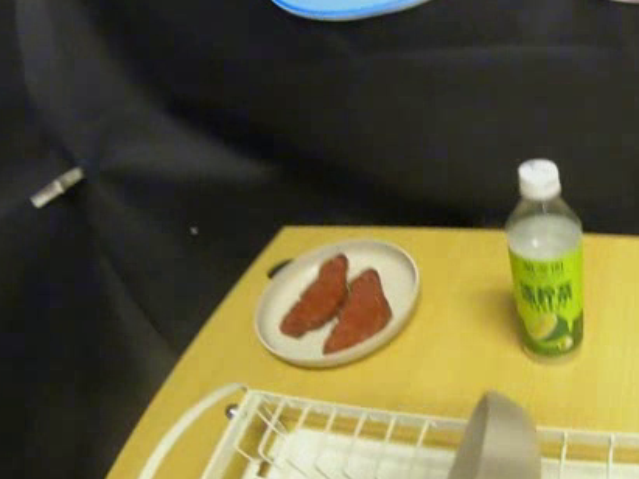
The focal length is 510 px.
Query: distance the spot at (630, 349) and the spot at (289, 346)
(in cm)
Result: 34.4 cm
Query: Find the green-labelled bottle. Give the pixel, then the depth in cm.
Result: (543, 266), 33.6 cm
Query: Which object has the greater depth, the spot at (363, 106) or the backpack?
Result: Not in the image
